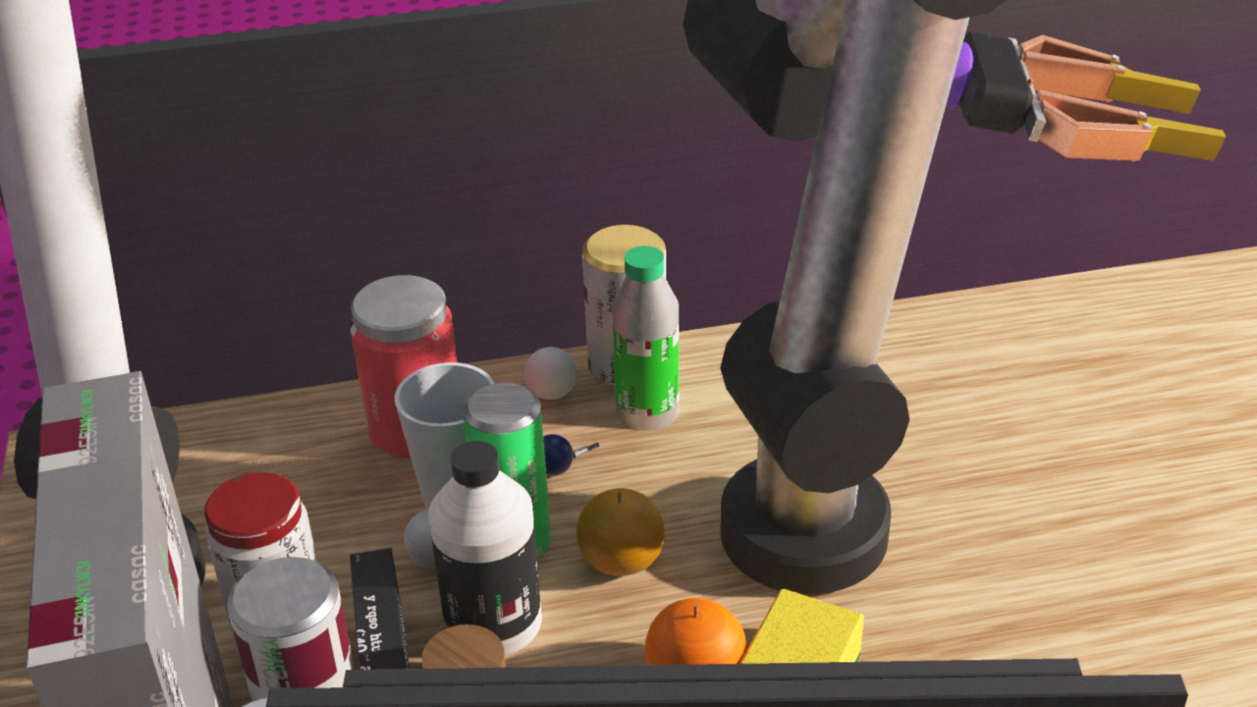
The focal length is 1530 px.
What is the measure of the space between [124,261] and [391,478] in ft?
1.403

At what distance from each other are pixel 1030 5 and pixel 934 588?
2.181ft

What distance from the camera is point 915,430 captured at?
1.213 metres

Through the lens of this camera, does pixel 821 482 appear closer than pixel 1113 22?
Yes

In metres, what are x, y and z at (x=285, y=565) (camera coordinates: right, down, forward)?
(-0.210, 0.130, 0.941)

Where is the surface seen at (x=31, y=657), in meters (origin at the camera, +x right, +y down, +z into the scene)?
(-0.269, 0.137, 0.692)

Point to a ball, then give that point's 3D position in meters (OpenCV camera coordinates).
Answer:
(557, 455), at (-0.054, 0.077, 1.160)

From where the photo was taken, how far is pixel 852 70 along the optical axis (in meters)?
0.884

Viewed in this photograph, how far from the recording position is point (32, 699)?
1019 mm

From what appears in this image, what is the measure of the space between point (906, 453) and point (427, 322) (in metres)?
0.383

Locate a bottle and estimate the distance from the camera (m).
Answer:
(486, 549), 0.976 m

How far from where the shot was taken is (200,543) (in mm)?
1132

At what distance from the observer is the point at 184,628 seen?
840 millimetres

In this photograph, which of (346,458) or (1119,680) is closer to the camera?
(1119,680)

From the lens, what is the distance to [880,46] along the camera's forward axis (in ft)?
2.842

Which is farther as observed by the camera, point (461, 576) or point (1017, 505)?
point (1017, 505)

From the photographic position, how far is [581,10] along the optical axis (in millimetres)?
1384

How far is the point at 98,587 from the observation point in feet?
2.379

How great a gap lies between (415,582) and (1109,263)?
0.948m
